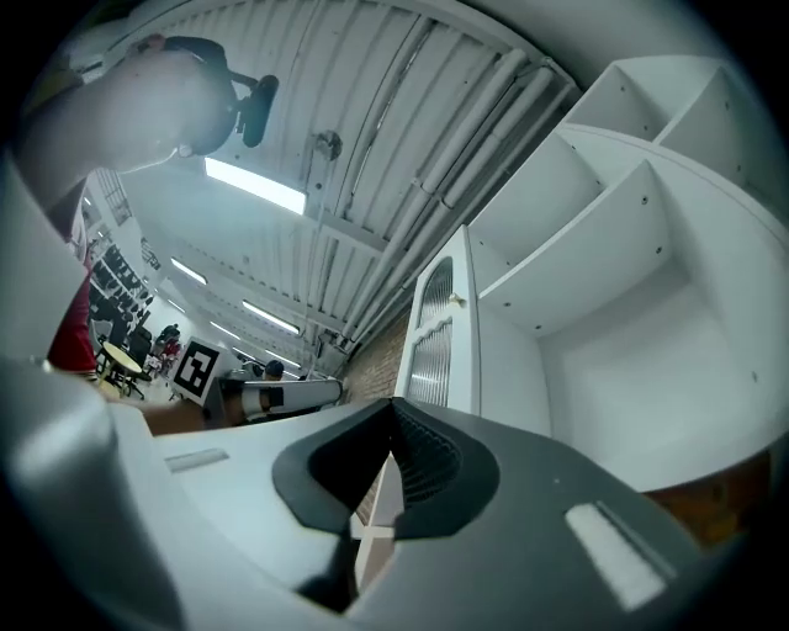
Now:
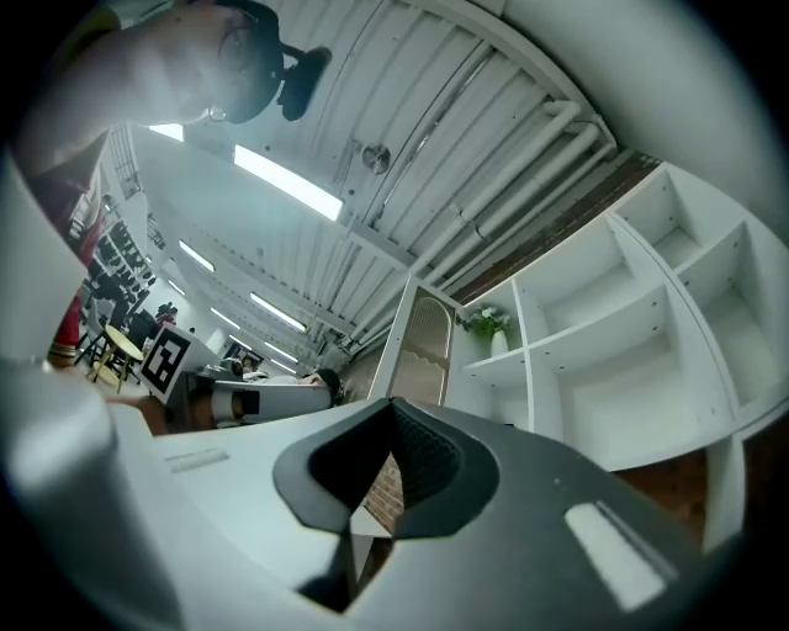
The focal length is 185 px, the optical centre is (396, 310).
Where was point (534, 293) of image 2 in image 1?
[497, 246]
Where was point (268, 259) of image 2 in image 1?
[254, 265]
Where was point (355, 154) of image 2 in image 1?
[315, 148]
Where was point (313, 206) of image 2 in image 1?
[286, 205]
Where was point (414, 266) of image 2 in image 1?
[387, 250]
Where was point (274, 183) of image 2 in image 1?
[243, 187]
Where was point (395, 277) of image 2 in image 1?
[375, 267]
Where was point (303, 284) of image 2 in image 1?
[291, 286]
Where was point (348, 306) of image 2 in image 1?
[337, 303]
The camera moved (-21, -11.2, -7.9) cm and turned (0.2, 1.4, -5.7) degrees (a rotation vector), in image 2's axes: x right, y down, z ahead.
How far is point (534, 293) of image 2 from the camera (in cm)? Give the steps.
In image 1: (497, 246)
Lens distortion: too large to triangulate
Estimated depth: about 66.0 cm
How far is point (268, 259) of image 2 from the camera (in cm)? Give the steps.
In image 1: (254, 265)
Lens distortion: too large to triangulate
Estimated depth: about 250.8 cm
